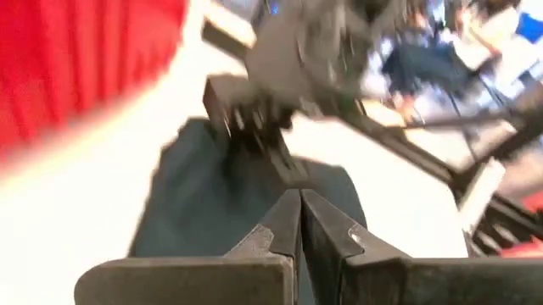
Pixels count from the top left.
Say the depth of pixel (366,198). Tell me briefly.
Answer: Pixel (366,198) sits 18.6 in from the camera.
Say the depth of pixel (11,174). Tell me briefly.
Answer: Pixel (11,174) sits 10.7 in from the camera.
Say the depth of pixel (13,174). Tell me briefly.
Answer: Pixel (13,174) sits 10.7 in from the camera.
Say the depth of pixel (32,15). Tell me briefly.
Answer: Pixel (32,15) sits 8.1 in from the camera.
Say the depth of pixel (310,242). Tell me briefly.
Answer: Pixel (310,242) sits 3.4 in from the camera.
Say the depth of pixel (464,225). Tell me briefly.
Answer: Pixel (464,225) sits 21.2 in from the camera.
